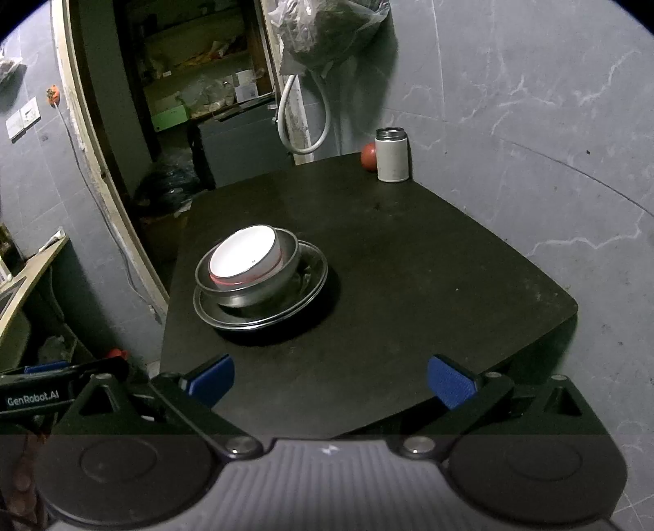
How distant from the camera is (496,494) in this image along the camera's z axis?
0.04 m

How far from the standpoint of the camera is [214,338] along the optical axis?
0.34 meters

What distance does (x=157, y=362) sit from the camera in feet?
4.18

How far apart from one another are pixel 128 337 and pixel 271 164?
1042 mm

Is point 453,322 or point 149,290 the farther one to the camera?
point 149,290

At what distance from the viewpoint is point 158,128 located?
160.9 centimetres

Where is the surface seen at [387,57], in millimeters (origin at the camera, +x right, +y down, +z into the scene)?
(110, -445, 476)

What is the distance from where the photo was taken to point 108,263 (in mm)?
948

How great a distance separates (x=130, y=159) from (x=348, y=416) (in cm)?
212.0

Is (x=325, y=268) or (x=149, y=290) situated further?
(x=149, y=290)

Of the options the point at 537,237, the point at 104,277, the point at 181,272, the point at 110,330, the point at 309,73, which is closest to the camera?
the point at 537,237

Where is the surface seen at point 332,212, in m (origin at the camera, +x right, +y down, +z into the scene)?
(0.001, -0.122, 0.529)

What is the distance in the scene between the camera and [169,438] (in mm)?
52

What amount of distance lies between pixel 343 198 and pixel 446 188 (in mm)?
194

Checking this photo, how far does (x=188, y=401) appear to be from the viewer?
0.07 m

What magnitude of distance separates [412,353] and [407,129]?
1.477ft

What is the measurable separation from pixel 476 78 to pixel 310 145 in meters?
0.75

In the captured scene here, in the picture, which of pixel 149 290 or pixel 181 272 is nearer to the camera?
pixel 181 272

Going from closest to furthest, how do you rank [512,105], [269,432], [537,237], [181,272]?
[269,432] < [512,105] < [537,237] < [181,272]

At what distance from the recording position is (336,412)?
0.803ft

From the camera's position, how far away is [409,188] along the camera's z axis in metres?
0.56

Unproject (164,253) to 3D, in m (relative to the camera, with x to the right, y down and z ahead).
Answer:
(-1.118, -0.188, 1.819)

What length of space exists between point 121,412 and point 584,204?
378 millimetres
